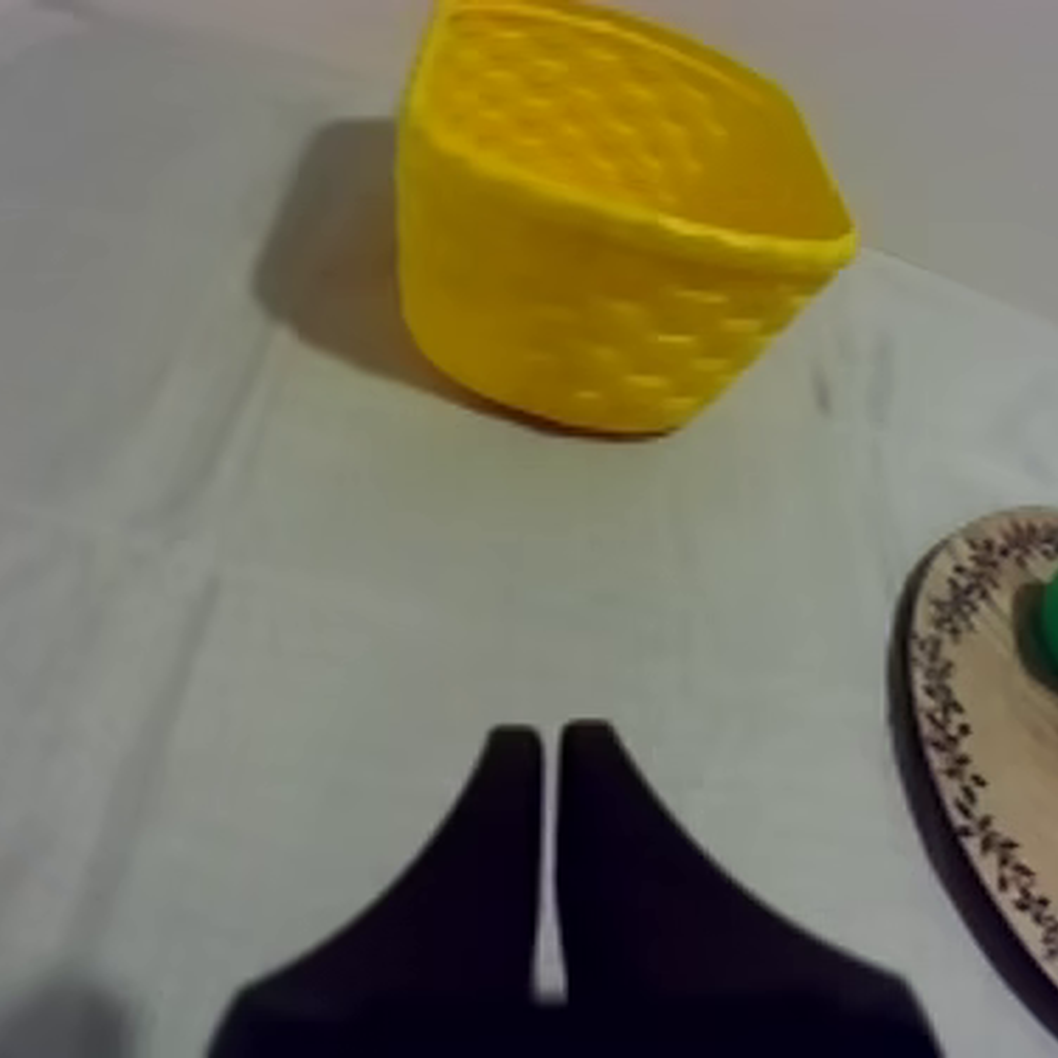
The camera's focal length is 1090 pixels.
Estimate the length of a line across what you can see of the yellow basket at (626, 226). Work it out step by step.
Real span: about 16.8 cm
Opposite edges: (398, 153), (812, 291)
Span in pixels = sqrt((812 - 398)^2 + (291 - 153)^2) = 436 px
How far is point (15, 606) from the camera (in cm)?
31.9
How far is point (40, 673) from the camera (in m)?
0.307
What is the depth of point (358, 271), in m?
0.495
